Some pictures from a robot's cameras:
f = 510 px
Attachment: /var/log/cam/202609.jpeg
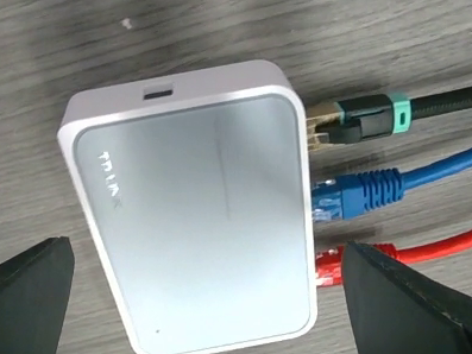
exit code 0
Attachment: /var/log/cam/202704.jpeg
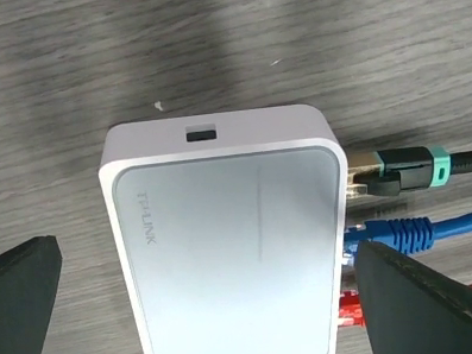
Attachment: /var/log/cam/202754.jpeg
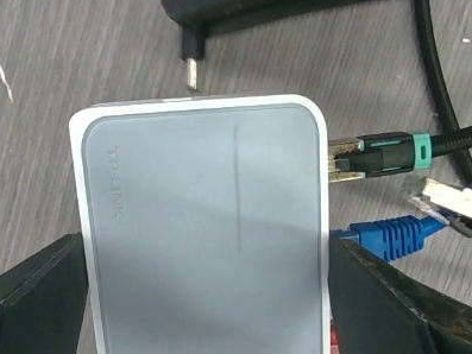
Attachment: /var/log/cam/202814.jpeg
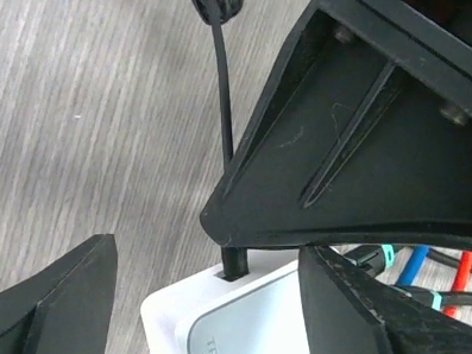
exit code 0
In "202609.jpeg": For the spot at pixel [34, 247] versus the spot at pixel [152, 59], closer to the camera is the spot at pixel [34, 247].
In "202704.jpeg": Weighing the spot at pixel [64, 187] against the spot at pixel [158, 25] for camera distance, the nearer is the spot at pixel [158, 25].
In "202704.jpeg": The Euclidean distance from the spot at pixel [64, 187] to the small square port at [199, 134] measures 52 mm.
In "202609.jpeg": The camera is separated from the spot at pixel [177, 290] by 175 mm.
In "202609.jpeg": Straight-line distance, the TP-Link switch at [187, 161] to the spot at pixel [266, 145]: 23 mm.
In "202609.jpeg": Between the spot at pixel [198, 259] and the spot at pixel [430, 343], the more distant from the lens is the spot at pixel [198, 259].
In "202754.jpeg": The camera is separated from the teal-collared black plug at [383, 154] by 152 mm.
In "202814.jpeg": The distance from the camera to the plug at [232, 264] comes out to 159 mm.
